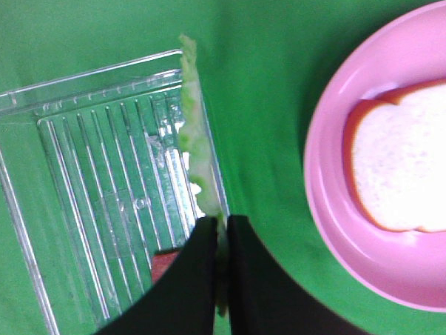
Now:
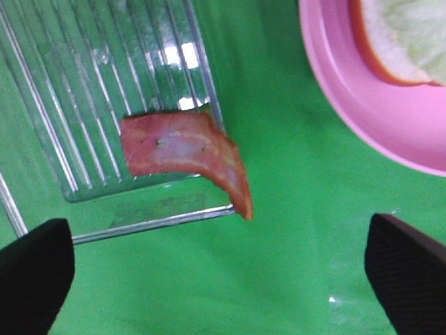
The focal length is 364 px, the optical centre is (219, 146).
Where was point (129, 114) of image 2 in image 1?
[160, 251]
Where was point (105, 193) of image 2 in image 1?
hidden
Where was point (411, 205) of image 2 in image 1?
[407, 332]
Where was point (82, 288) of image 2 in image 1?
out of view
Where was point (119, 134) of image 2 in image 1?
[150, 268]
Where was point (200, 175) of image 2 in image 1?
hidden
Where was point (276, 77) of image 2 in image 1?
[285, 220]
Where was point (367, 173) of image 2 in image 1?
[367, 302]
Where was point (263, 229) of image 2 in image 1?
out of view
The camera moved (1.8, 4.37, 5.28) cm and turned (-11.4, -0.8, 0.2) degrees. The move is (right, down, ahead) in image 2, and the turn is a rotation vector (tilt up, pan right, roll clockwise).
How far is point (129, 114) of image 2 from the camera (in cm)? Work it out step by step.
Same point in image 1: (160, 251)
Lens distortion: small
Without the rotation = (160, 251) rotated by (11.4, 0.8, -0.2) degrees = (167, 176)
Parallax in y = 176 − 114 = 62 px
Pixels from centre = 176 − 146 = 30 px
Depth = (focal length × move down − pixels from centre × move ahead) / parallax = (364 × 4.37 − 30 × 5.28) / 62 = (1590.68 − 158.4) / 62 = 1432.28 / 62 = 23.1 cm
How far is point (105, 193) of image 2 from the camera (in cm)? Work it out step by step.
Same point in image 1: hidden, so can't triangulate
Depth ≈ 25.8 cm
